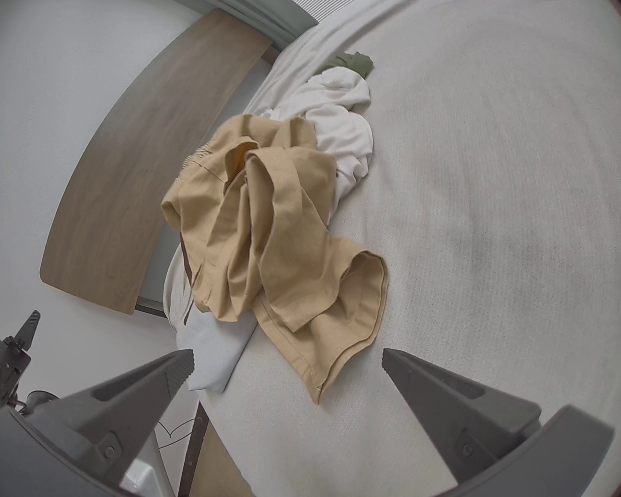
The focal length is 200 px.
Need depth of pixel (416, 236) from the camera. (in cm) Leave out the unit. 14.4
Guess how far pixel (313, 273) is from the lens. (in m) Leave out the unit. 0.158
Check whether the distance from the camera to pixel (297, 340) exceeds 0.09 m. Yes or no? yes
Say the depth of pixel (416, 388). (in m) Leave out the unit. 0.066
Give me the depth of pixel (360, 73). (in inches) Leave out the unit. 9.8
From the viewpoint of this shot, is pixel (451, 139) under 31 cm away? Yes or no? yes
